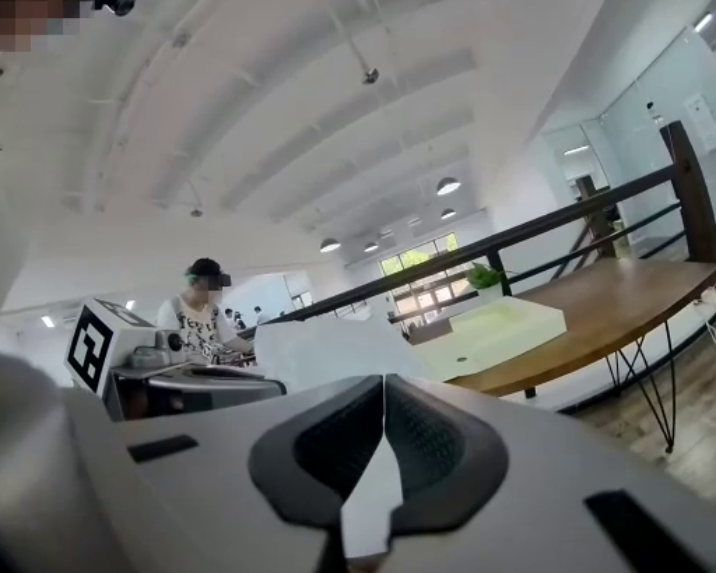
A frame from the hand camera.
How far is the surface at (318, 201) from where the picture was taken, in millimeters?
5014 millimeters
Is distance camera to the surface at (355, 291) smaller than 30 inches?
No
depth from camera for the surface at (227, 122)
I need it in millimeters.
2196 millimeters
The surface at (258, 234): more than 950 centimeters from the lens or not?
No
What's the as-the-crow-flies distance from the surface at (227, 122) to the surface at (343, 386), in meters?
3.550 meters
